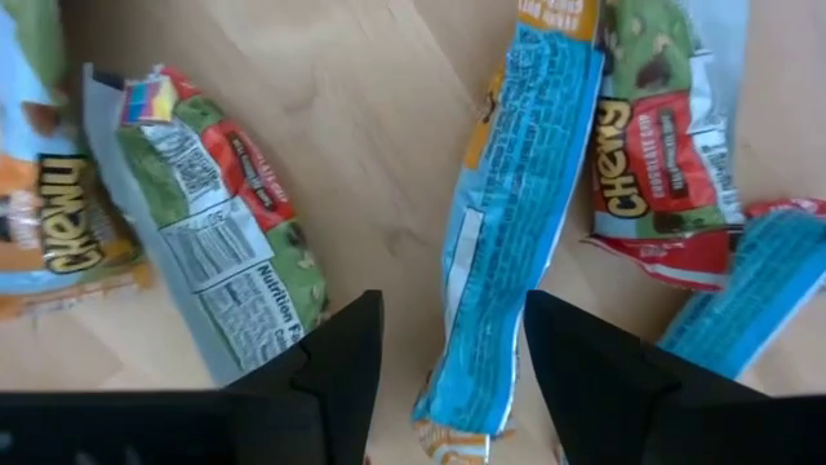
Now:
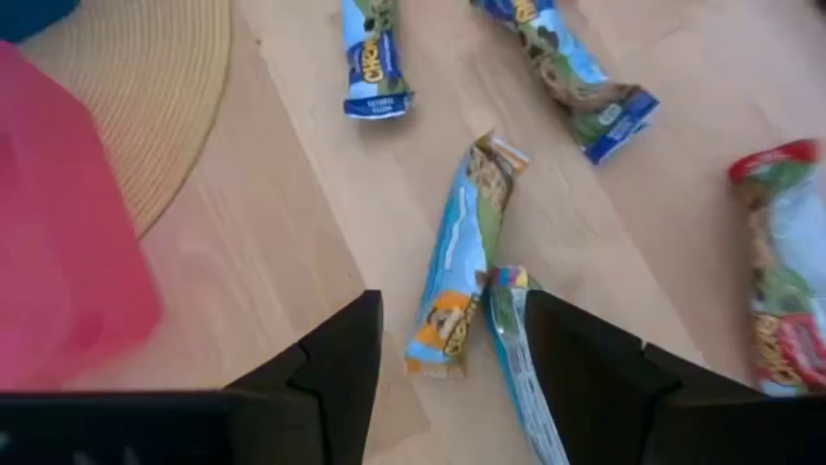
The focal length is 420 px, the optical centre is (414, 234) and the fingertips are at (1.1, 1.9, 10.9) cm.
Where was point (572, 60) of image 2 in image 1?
out of view
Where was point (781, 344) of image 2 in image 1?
[625, 152]
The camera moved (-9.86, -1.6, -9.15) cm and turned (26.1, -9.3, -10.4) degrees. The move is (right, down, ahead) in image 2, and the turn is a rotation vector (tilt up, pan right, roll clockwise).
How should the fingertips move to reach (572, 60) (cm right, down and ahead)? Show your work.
Match in image 1: out of view, so can't triangulate
Estimated depth ≈ 21.7 cm
Right of the camera ≈ 8.3 cm
Down from the camera ≈ -9.1 cm
Offset = (right, down, depth) - fingertips = (8.3, -9.1, 21.7) - (1.1, 1.9, 10.9) = (7.2, -11.0, 10.8) cm
Between the fingers? no
